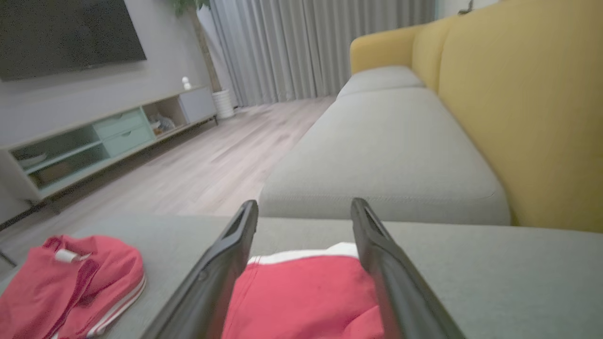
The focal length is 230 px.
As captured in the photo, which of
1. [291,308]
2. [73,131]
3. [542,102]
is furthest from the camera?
[73,131]

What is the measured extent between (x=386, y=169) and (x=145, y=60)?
2826 millimetres

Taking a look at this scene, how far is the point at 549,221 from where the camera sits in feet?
1.331

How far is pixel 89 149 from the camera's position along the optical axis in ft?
6.080

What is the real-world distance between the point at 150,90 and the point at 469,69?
2.845 metres

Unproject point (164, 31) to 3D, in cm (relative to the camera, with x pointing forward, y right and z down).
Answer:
(258.1, -157.9, -180.0)

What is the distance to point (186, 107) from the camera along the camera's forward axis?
2.483 metres

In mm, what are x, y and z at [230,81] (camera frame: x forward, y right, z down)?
(3702, -1151, -1724)

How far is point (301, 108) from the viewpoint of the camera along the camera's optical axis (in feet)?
9.737

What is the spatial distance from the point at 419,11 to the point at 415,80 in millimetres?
1944

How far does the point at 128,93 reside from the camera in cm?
224.8

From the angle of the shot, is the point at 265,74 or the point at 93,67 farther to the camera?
the point at 265,74

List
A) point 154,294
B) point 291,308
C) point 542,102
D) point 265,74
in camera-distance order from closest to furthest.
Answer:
point 291,308 → point 154,294 → point 542,102 → point 265,74

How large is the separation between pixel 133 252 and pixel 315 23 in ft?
11.609

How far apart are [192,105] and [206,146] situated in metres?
0.649

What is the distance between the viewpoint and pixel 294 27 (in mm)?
3098

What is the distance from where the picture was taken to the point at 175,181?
1.614m

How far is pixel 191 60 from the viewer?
2.957 m

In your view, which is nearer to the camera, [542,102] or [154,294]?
[154,294]

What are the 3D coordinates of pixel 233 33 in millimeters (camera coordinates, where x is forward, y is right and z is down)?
(3334, -997, -2259)

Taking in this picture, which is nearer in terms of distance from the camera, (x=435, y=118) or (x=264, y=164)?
(x=435, y=118)

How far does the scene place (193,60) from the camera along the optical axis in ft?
9.795

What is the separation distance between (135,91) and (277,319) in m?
2.902
